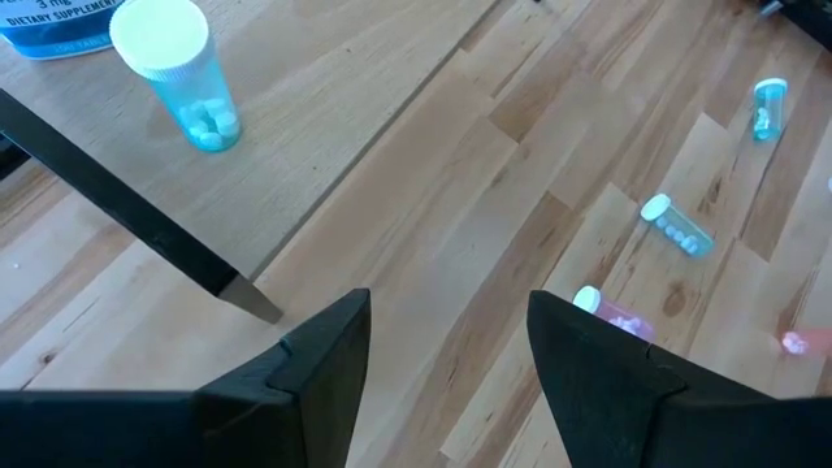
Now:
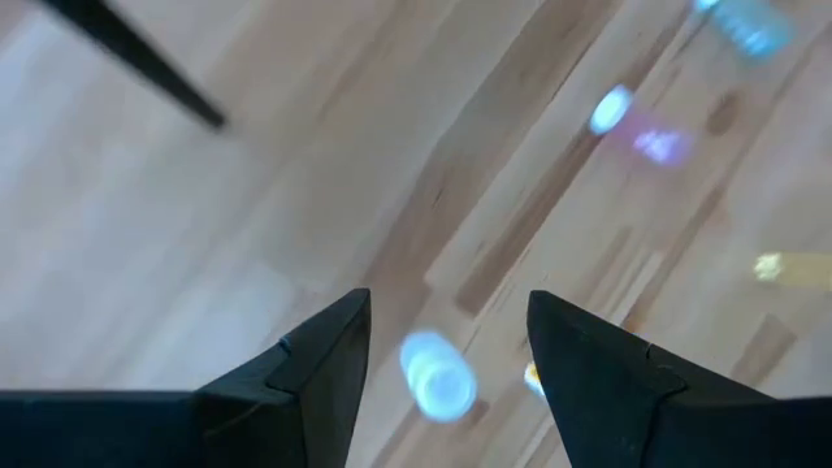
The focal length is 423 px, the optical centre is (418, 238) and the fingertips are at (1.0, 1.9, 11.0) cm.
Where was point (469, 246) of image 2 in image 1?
[479, 418]
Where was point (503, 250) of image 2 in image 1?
[508, 420]
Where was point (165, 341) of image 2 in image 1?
out of view
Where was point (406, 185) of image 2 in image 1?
[426, 364]
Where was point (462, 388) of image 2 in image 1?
out of view
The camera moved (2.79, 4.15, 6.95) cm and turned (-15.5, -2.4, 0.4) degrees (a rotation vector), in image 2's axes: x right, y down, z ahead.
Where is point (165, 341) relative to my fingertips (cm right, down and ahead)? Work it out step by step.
Match in image 1: out of view, so can't triangulate
Depth by eye ≈ 24.8 cm
Right of the camera ≈ -15.0 cm
Down from the camera ≈ 6.1 cm
From the fingertips = (right, down, depth) - fingertips = (-15.0, 6.1, 24.8) - (1.0, 1.9, 11.0) = (-16.0, 4.2, 13.8) cm
Would the fingertips close on that exact spot? no
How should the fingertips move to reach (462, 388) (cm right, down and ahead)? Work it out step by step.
Match in image 1: out of view, so can't triangulate
Depth by eye ≈ 21.3 cm
Right of the camera = (x - centre x) · depth / focal length = (462 - 418) · 21.3 / 423 = 2.2 cm
Down from the camera = (y - centre y) · depth / focal length = (388 - 238) · 21.3 / 423 = 7.6 cm
From the fingertips = (right, down, depth) - fingertips = (2.2, 7.6, 21.3) - (1.0, 1.9, 11.0) = (1.2, 5.7, 10.3) cm
Would the fingertips close on that exact spot? no
